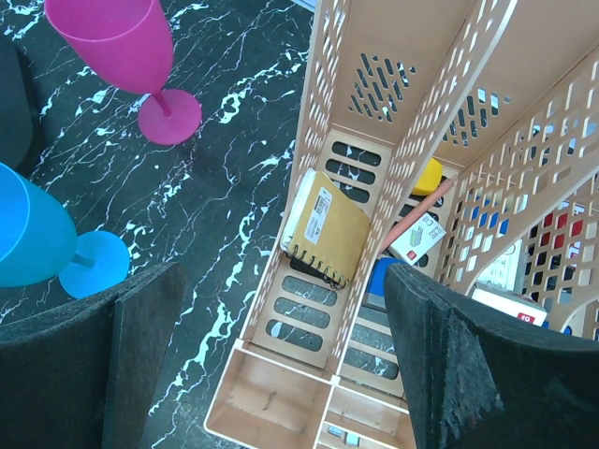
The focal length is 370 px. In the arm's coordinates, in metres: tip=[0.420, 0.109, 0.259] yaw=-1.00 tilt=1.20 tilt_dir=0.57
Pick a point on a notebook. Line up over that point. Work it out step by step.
Notebook: at (325, 231)
Going straight down, the gripper lands at: (287, 316)
Gap right in the image ≈ 0.035 m
Gap up in the image ≈ 0.071 m
Image right, in the arm's axes = (cos(yaw), sin(yaw)) = (cos(-1.00), sin(-1.00)) = (0.540, -0.841)
Image up, in the arm's axes = (-sin(yaw), cos(yaw)) = (0.841, 0.540)
Move = gap right · image right + gap up · image up = 0.035 · (0.540, -0.841) + 0.071 · (0.841, 0.540) = (0.079, 0.009) m
Target = tip + move = (0.420, 0.109) + (0.079, 0.009) = (0.499, 0.118) m
Distance to move = √(0.079² + 0.009²) = 0.080 m
Lined up before the move (within 0.02 m)? 0.080 ≥ 0.02, so no
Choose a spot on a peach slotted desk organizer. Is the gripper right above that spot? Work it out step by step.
Peach slotted desk organizer: at (479, 67)
Going straight down, the gripper lands at: (287, 316)
Gap right in the image ≈ 0.092 m
Gap up in the image ≈ 0.092 m
Image right, in the arm's axes = (cos(yaw), sin(yaw)) = (cos(-1.00), sin(-1.00)) = (0.540, -0.841)
Image up, in the arm's axes = (-sin(yaw), cos(yaw)) = (0.841, 0.540)
Move = gap right · image right + gap up · image up = 0.092 · (0.540, -0.841) + 0.092 · (0.841, 0.540) = (0.127, -0.028) m
Target = tip + move = (0.420, 0.109) + (0.127, -0.028) = (0.547, 0.081) m
Distance to move = √(0.127² + (-0.028)²) = 0.130 m
Lined up (within 0.02 m)? 0.130 ≥ 0.02, so no
